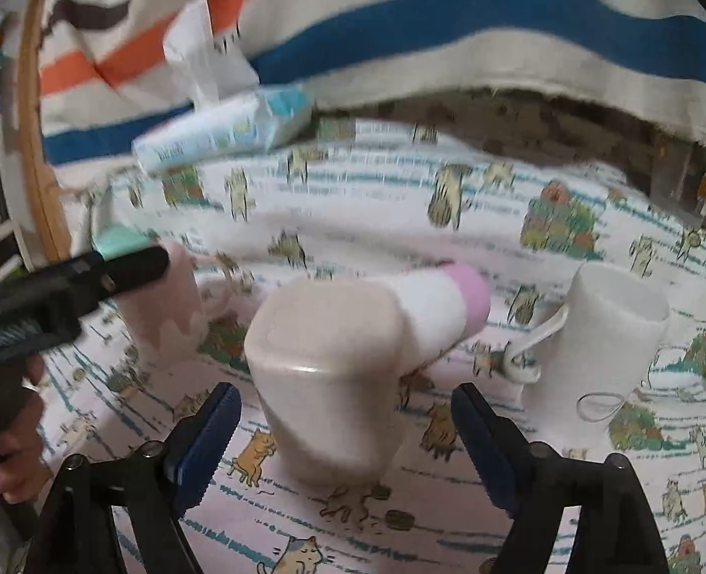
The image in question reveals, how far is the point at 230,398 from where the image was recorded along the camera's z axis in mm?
101

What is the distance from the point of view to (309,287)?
0.151 metres

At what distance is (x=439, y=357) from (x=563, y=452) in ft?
0.434

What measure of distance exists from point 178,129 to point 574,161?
43.1 cm

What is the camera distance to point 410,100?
0.341 m

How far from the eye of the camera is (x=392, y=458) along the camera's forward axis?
17.2 centimetres

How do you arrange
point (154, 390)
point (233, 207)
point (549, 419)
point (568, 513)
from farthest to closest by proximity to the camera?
point (233, 207) > point (154, 390) > point (549, 419) > point (568, 513)

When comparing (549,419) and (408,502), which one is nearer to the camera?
(408,502)

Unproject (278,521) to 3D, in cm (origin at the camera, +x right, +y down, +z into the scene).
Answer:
(-4.2, 13.2, 13.4)

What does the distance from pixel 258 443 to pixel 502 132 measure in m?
0.390

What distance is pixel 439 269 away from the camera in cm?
24.2

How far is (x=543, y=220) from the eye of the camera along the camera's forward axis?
0.700 feet

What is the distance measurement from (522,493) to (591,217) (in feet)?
0.788

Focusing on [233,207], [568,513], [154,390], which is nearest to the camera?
[568,513]

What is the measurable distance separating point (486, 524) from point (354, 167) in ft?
0.911

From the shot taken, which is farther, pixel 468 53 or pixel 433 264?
pixel 433 264

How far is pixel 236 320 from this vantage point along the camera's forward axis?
29.6cm

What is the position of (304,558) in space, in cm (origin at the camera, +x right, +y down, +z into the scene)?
(-2.5, 14.4, 11.5)

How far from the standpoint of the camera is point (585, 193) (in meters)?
0.195

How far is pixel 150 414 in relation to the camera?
19.0cm

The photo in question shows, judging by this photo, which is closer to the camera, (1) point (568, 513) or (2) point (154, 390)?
(1) point (568, 513)

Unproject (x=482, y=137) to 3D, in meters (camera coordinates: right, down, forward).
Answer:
(0.142, -0.166, 0.289)

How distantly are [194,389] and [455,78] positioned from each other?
338mm
